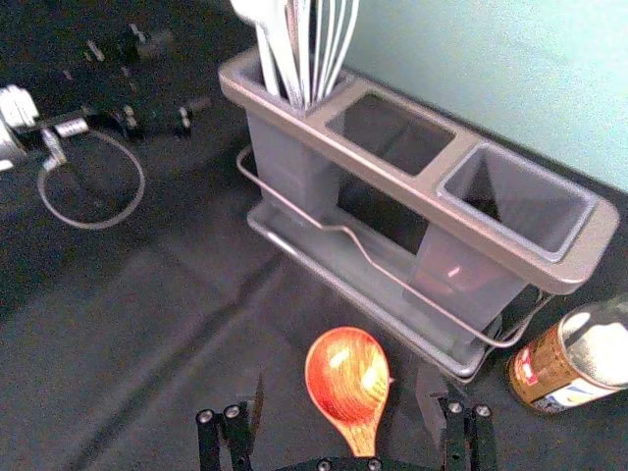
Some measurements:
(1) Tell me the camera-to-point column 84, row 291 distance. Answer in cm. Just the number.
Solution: 33.7
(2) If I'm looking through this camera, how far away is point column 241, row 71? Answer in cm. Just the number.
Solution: 24.9
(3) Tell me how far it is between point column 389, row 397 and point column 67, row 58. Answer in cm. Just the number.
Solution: 60.5
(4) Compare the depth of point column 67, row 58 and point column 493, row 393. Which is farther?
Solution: point column 67, row 58
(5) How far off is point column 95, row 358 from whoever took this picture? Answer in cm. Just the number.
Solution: 30.4
